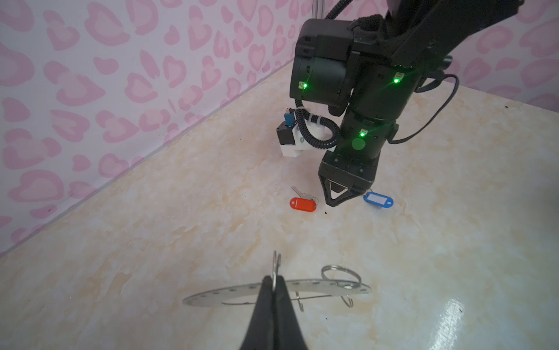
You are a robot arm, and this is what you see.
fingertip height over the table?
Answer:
22.6 cm
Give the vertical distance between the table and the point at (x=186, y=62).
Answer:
12.7 cm
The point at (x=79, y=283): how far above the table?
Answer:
0.0 cm
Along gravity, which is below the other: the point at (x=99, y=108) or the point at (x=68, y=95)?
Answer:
the point at (x=99, y=108)
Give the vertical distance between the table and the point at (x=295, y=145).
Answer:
12.0 cm
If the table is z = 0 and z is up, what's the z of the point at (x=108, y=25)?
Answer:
23.4 cm
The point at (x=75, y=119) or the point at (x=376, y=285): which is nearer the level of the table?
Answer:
the point at (x=376, y=285)
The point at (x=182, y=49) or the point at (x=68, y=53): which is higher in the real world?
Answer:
the point at (x=68, y=53)
